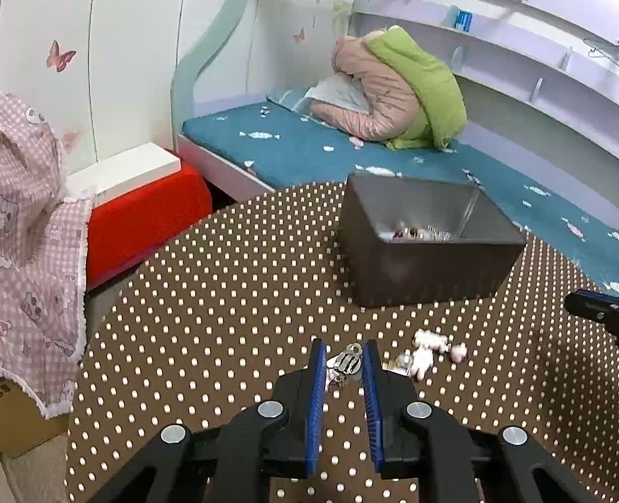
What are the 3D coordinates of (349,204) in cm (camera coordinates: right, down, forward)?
(3.2, -3.9, 25.8)

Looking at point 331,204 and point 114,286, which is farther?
point 114,286

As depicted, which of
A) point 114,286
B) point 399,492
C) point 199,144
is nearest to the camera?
point 399,492

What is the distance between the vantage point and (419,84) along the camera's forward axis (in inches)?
45.10

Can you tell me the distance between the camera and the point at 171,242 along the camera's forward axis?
0.276 metres

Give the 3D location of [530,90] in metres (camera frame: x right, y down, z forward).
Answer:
(1.058, -0.827, 1.126)

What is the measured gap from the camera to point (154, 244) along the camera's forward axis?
1136 millimetres

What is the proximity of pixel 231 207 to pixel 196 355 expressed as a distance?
0.580 ft

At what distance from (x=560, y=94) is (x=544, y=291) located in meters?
1.446

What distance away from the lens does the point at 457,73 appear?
130.9 cm

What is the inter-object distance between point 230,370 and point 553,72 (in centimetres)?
173.3

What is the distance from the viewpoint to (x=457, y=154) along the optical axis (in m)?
1.391

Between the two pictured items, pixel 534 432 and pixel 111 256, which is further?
pixel 111 256

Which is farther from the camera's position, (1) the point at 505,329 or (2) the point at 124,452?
(1) the point at 505,329

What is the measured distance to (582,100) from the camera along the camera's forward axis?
944 mm

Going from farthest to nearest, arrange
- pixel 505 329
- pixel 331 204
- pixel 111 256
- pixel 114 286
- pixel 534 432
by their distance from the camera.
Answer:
pixel 114 286 → pixel 111 256 → pixel 331 204 → pixel 505 329 → pixel 534 432

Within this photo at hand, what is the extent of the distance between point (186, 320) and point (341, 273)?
0.133 metres

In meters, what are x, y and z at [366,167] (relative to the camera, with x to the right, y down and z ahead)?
(0.200, -0.306, 1.102)

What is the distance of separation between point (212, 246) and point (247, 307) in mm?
78

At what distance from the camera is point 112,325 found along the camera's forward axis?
200 millimetres

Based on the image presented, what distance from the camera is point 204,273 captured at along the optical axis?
0.827 ft

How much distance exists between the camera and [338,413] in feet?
0.566

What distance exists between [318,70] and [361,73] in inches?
23.28
